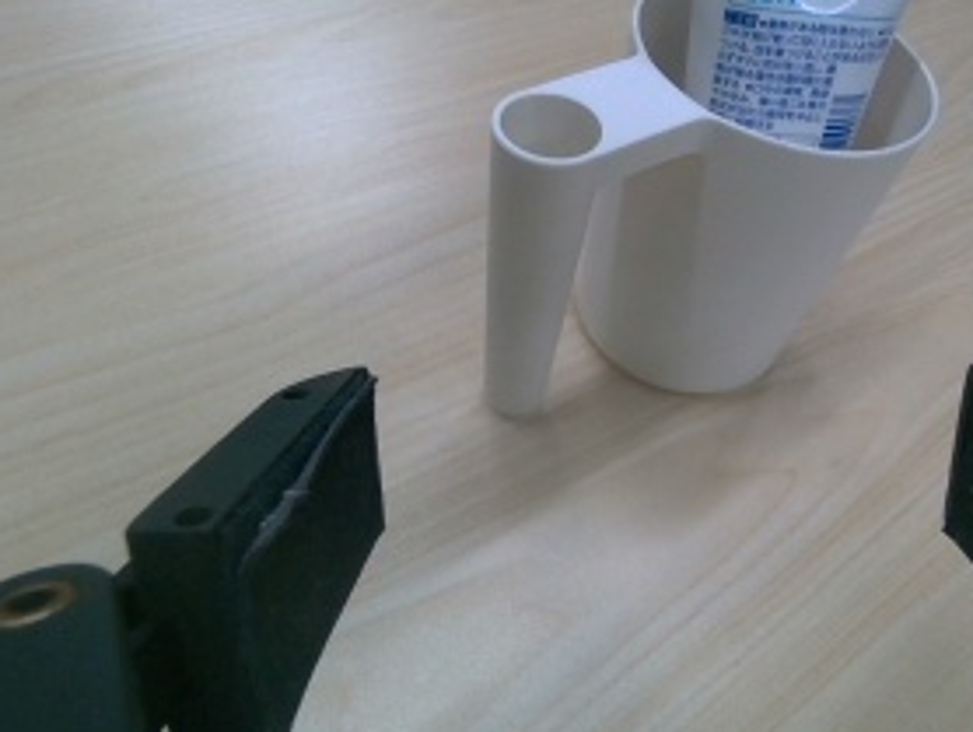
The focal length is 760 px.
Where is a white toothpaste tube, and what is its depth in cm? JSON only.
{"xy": [799, 1], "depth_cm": 16.0}
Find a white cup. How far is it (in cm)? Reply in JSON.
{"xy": [708, 215], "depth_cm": 17.2}
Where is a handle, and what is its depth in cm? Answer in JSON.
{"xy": [589, 127], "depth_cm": 15.0}
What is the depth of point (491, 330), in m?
0.19
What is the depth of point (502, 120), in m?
0.14
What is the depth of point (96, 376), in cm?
20.6
